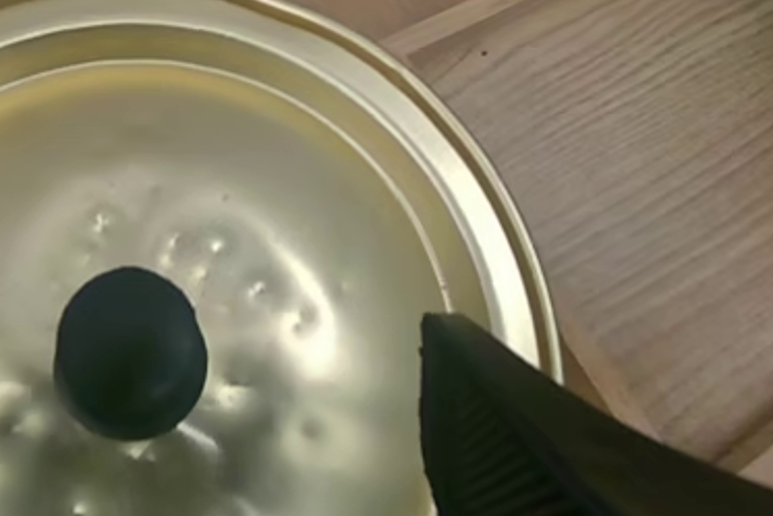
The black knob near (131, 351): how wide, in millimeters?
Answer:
About 24 millimeters.
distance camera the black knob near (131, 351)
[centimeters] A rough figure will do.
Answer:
About 13 centimeters.
